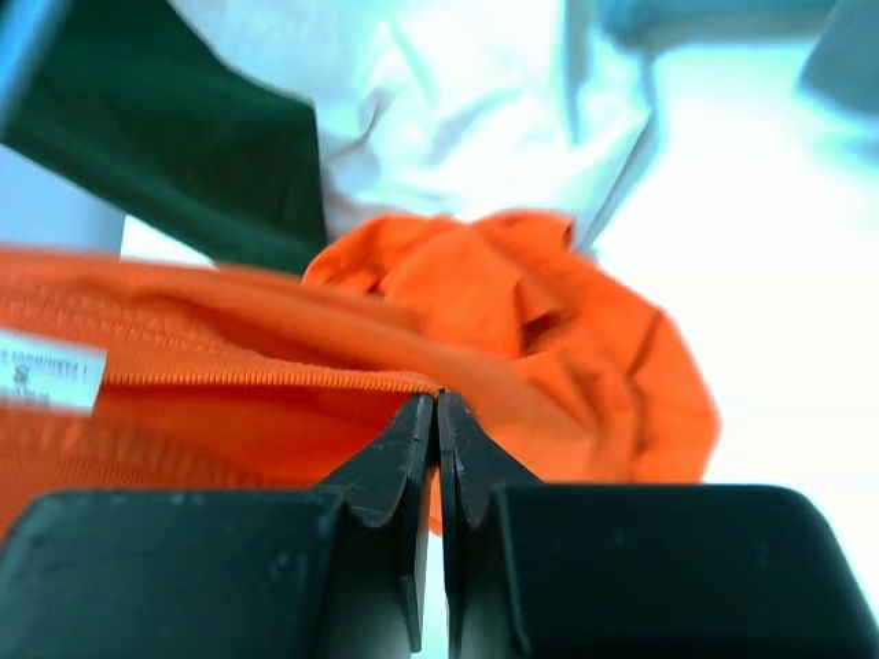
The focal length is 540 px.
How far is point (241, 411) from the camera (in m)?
0.161
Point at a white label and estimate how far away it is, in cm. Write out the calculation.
Position in the image: (50, 375)
Opposite edges: (41, 404), (54, 340)
Span in the image = √((54 - 41)² + (404 - 340)²) = 65 px
Physical span ≈ 1.7 cm
Depth = focal length × physical span / span in the image = 540 × 1.7 / 65 = 14.1 cm
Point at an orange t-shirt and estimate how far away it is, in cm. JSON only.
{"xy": [550, 330], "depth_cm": 27.2}
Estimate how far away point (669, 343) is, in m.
0.267
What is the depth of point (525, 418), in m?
0.224
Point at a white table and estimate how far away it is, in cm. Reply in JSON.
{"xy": [769, 276], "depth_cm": 25.6}
